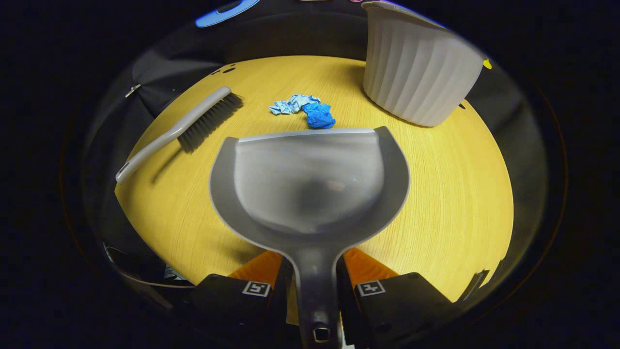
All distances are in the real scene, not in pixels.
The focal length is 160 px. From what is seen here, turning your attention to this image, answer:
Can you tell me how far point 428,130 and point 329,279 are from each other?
0.292 meters

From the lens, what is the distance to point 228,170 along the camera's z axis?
153 millimetres

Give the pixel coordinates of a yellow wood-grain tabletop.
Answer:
[460,194]

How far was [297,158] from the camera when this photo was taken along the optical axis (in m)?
0.166

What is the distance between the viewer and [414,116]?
0.618 ft

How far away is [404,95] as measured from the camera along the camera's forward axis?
16.7 cm

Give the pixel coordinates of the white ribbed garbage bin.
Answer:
(417, 68)

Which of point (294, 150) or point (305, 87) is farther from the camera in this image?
point (305, 87)

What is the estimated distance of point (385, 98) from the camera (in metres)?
0.197

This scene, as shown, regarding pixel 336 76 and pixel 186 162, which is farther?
pixel 336 76

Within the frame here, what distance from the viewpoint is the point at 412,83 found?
0.454 ft

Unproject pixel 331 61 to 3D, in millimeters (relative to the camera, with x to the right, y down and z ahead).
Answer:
(64, -412, 346)

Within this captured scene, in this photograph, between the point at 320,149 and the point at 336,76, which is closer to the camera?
the point at 320,149

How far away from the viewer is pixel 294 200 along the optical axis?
15.3 cm

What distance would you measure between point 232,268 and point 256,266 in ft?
0.229

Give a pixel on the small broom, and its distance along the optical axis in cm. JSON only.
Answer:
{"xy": [184, 128], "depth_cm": 16.0}

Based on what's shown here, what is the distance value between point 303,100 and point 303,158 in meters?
0.119

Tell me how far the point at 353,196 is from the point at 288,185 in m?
0.068

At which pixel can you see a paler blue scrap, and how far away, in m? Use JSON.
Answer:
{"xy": [290, 104], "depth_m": 0.216}

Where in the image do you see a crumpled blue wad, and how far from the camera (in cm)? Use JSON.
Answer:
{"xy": [319, 116], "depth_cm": 18.5}

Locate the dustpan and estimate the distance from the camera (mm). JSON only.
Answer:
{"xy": [310, 179], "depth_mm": 160}

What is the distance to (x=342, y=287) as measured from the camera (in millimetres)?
71

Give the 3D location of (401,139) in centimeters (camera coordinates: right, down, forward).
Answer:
(13.4, -6.6, 19.5)
